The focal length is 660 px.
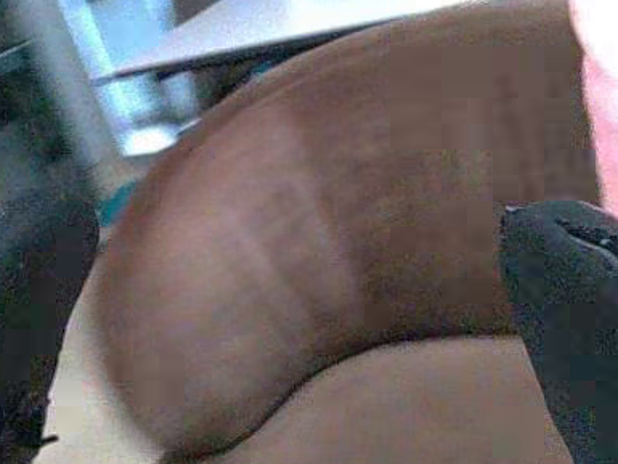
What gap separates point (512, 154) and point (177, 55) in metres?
0.60

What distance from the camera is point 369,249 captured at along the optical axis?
803 millimetres

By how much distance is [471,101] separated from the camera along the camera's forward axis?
751mm

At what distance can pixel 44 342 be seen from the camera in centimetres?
7.8

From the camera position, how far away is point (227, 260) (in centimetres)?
76.0

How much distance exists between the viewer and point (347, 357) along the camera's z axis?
861 millimetres

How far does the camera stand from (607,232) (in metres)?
0.08

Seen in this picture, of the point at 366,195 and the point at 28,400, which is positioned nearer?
the point at 28,400

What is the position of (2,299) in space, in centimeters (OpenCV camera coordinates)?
(-3.2, 0.7, 6.7)

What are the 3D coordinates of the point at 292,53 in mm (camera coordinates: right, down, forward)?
(-24, -268, 969)

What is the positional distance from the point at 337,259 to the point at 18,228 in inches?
29.03

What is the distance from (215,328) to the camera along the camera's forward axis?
0.75 metres

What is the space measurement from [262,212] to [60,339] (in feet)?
2.29

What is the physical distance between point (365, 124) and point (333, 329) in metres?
0.26

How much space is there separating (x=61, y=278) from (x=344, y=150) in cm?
71.8

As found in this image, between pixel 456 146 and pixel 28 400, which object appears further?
pixel 456 146

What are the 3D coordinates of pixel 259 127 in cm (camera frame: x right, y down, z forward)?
(-6.2, -12.9, 80.2)

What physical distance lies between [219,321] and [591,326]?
0.69 meters

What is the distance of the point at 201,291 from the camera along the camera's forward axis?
740mm

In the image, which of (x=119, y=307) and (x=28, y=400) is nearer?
(x=28, y=400)

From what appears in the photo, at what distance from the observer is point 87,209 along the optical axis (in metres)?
0.10
